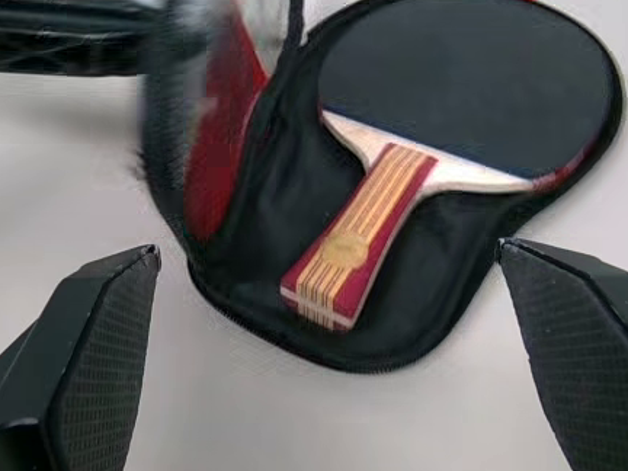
Does the spot at 329,314 or the spot at 494,151 sit farther from the camera?
1) the spot at 494,151 2) the spot at 329,314
1
How far would I have to move to get from the spot at 329,314 to the spot at 12,420 in a straight line?
1) 0.18 metres 2) 0.86 metres 3) 0.30 metres 4) 0.51 metres
1
What's the camera depth reading for the spot at 454,274?
1) 0.49 metres 2) 0.25 metres 3) 0.94 metres
2
From the camera, how far is the spot at 12,420?
1) 0.06 metres 2) 0.03 metres
1
What's the depth to the spot at 445,316?
1) 0.07 metres 2) 0.24 metres 3) 0.13 metres
2
